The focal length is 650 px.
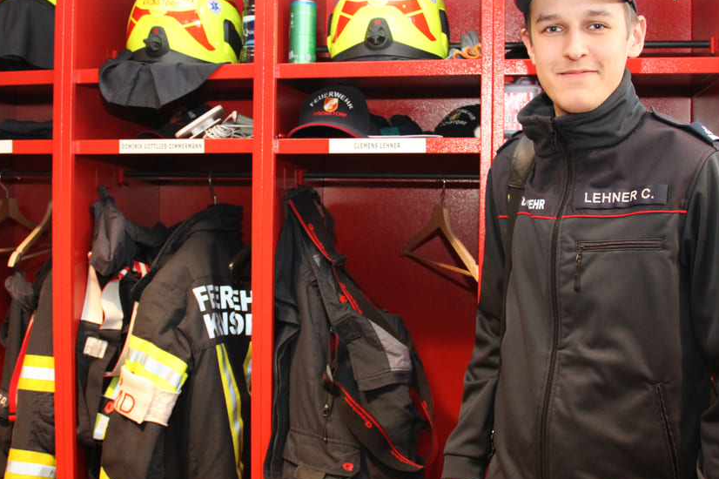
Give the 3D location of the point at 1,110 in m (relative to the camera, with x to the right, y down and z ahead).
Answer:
(-1.45, -0.52, 2.60)

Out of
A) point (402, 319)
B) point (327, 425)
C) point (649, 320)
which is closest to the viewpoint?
point (649, 320)

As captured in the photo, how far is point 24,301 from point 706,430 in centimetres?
199

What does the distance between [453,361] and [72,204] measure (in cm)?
141

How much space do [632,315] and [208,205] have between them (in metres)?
1.76

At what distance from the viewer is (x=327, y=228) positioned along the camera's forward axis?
6.66 ft

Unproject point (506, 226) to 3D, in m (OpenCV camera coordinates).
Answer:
(0.33, -0.03, 1.45)

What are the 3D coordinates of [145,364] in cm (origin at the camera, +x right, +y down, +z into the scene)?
(-59, 34, 180)

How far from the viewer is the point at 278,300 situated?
188 cm

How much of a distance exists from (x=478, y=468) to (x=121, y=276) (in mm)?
1292

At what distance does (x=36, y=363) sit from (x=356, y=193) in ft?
3.98

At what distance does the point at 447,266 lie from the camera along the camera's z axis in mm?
2157

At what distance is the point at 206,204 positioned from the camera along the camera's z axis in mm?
2530

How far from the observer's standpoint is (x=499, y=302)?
4.85 feet

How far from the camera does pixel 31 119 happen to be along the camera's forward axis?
2.61 m

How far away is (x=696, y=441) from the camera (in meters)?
1.21

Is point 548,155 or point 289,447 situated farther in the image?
point 289,447

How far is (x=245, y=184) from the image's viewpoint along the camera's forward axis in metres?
2.48

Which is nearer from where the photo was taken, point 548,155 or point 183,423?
point 548,155

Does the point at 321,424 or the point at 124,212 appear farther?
the point at 124,212

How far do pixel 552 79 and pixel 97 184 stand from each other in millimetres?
1510

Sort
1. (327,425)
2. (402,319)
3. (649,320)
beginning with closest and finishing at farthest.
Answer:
(649,320) → (327,425) → (402,319)

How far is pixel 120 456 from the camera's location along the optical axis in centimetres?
179
